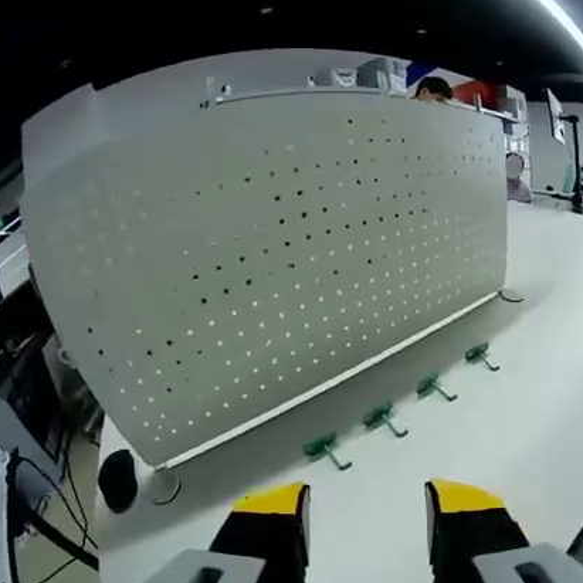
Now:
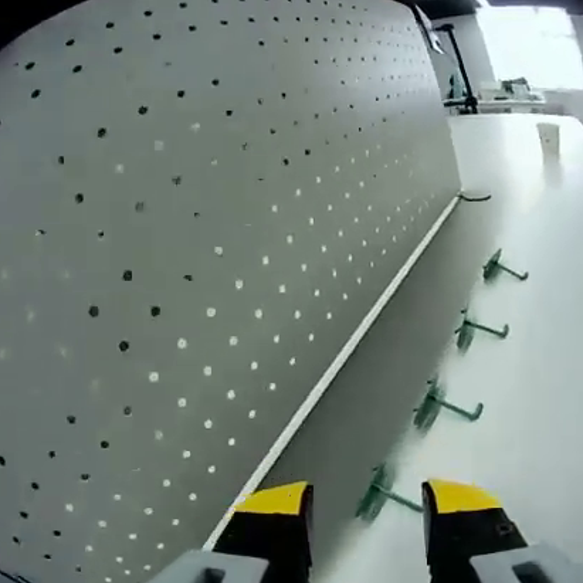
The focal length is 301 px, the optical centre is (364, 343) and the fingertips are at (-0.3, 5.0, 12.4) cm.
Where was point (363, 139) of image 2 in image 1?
[412, 222]
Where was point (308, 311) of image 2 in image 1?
[319, 345]
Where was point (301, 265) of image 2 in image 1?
[324, 316]
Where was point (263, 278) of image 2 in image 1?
[295, 315]
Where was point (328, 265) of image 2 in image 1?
[343, 322]
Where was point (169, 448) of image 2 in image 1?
[189, 389]
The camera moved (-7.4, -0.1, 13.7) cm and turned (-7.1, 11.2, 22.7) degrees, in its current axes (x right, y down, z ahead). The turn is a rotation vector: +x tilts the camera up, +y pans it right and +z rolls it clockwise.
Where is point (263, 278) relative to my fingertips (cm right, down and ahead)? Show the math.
Same point in image 1: (295, 315)
Lens distortion: too large to triangulate
Depth by eye: about 18.7 cm
Right of the camera: about -6.6 cm
Down from the camera: about -4.3 cm
Offset = (right, down, depth) - fingertips = (-6.6, -4.3, 18.7) - (-0.3, 5.0, 12.4) = (-6.3, -9.3, 6.3) cm
Would closing now pinch that exact spot? no
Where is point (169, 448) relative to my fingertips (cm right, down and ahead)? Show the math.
Same point in image 1: (189, 389)
Lens distortion: too large to triangulate
Depth by eye: about 14.7 cm
Right of the camera: about -11.8 cm
Down from the camera: about 6.4 cm
Offset = (right, down, depth) - fingertips = (-11.8, 6.4, 14.7) - (-0.3, 5.0, 12.4) = (-11.5, 1.4, 2.3) cm
Would closing now pinch that exact spot? no
